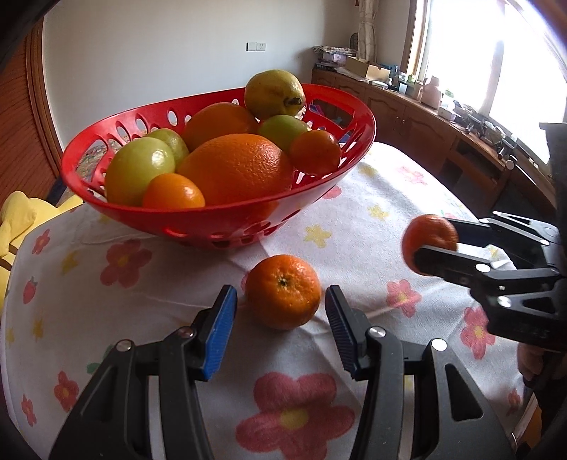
Of the spot at pixel (322, 122) and the spot at pixel (99, 263), the one in front from the camera's view is the spot at pixel (99, 263).
The spot at pixel (311, 97) has a depth from the camera of 20.1 cm.
Measured from the camera, the farther of the spot at pixel (178, 78) and the spot at pixel (250, 369) is the spot at pixel (178, 78).
Looking at the spot at pixel (249, 376) and the spot at pixel (403, 98), the camera sits closer to the spot at pixel (249, 376).
The spot at pixel (311, 97) and the spot at pixel (403, 98) sit about 129.7 cm from each other.
